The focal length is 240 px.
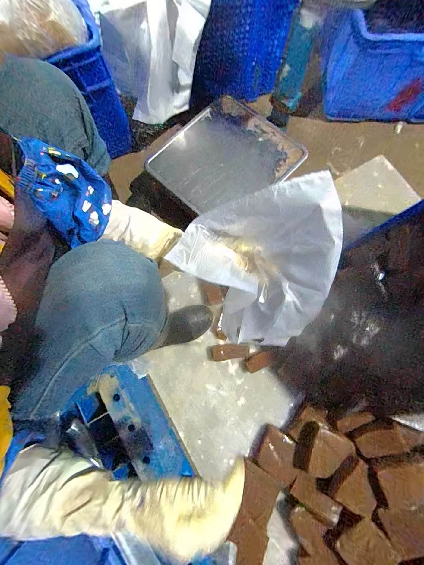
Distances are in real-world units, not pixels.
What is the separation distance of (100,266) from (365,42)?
2.751 feet

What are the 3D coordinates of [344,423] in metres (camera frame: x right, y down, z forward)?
(0.305, 0.325, 0.559)

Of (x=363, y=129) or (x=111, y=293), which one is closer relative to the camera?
(x=111, y=293)

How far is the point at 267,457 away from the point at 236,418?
0.343 ft

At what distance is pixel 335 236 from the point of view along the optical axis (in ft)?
0.852

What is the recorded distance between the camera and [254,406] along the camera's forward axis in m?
0.622

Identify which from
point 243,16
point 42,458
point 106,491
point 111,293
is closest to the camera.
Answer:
point 111,293

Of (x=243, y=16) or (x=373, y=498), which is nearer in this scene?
(x=373, y=498)

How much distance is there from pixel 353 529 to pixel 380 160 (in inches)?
37.61

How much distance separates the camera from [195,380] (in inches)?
25.56

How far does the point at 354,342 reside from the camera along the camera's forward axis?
600mm

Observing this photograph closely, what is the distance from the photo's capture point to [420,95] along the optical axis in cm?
70.2

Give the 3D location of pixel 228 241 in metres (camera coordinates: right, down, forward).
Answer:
(0.024, -0.060, 0.352)

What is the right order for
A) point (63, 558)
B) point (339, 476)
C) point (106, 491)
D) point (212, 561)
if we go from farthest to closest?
point (339, 476) > point (212, 561) > point (63, 558) > point (106, 491)

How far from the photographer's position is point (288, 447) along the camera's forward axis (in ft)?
1.881

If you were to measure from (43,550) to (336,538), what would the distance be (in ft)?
1.794

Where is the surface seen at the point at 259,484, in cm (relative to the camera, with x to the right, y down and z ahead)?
(10.8, 46.1, 55.5)

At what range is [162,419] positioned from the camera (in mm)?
613

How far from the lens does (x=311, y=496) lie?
527mm

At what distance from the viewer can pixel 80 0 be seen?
0.508 metres

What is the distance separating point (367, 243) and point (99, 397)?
2.236 feet

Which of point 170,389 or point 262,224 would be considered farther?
point 170,389

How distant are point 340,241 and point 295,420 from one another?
1.669 feet
